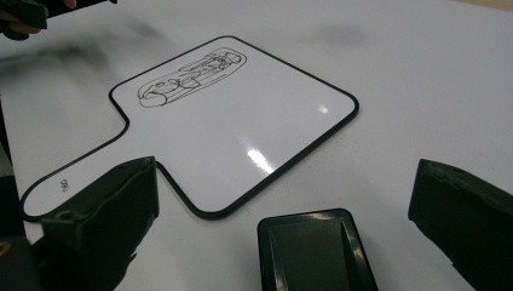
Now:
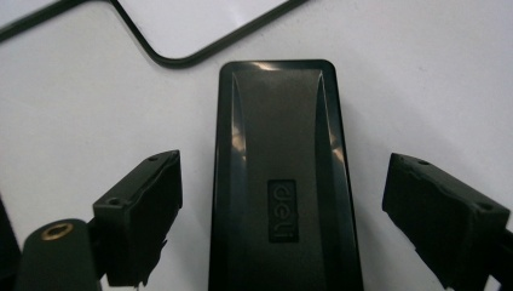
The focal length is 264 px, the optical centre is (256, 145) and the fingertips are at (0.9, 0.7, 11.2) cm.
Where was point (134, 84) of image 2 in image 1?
[179, 237]
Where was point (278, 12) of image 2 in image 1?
[293, 162]
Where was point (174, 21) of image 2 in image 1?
[210, 178]
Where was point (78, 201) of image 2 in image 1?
out of view
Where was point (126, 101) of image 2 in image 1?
[172, 254]
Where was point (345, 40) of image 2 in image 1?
[352, 178]
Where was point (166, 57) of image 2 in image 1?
[205, 211]
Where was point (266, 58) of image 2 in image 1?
[292, 209]
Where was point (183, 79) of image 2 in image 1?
[220, 228]
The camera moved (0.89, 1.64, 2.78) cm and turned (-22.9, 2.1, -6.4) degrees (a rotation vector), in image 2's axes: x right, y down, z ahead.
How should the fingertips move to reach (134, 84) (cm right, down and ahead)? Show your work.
In image 1: (179, 237)
Lens distortion: small
Without the rotation = (179, 237) rotated by (22.9, -2.1, 6.4) degrees = (169, 119)
Shift in x = 169 - 134 = 35 px
Pixels from centre = 169 - 256 = -87 px
Depth = (focal length × move right - pixels from centre × move ahead) / shift = (264 × 0.89 - (-87) × 2.78) / 35 = (234.96 - (-241.86)) / 35 = 476.82 / 35 = 13.6 cm
Right of the camera = (x - centre x) × depth / focal length = (134 - 256) × 13.6 / 264 = -6.3 cm
Down from the camera = (y - centre y) × depth / focal length = (84 - 145) × 13.6 / 264 = -3.1 cm
From the fingertips = (right, down, depth) - fingertips = (-6.3, -3.1, 13.6) - (0.9, 0.7, 11.2) = (-7.2, -3.8, 2.4) cm
Between the fingers? no
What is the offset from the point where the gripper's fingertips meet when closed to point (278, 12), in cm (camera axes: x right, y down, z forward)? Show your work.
In image 1: (293, 162)
Lens distortion: small
Without the rotation = (293, 162) rotated by (22.9, -2.1, 6.4) degrees = (289, 57)
Shift in y = 57 - 12 = 45 px
Pixels from centre = 57 - 145 = -88 px
Depth = (focal length × move down - pixels from centre × move ahead) / shift = (264 × 1.64 - (-88) × 2.78) / 45 = (432.96 - (-244.64)) / 45 = 677.6 / 45 = 15.1 cm
Right of the camera = (x - centre x) × depth / focal length = (278 - 256) × 15.1 / 264 = 1.3 cm
Down from the camera = (y - centre y) × depth / focal length = (12 - 145) × 15.1 / 264 = -7.6 cm
From the fingertips = (right, down, depth) - fingertips = (1.3, -7.6, 15.1) - (0.9, 0.7, 11.2) = (0.4, -8.3, 3.9) cm
Between the fingers? no
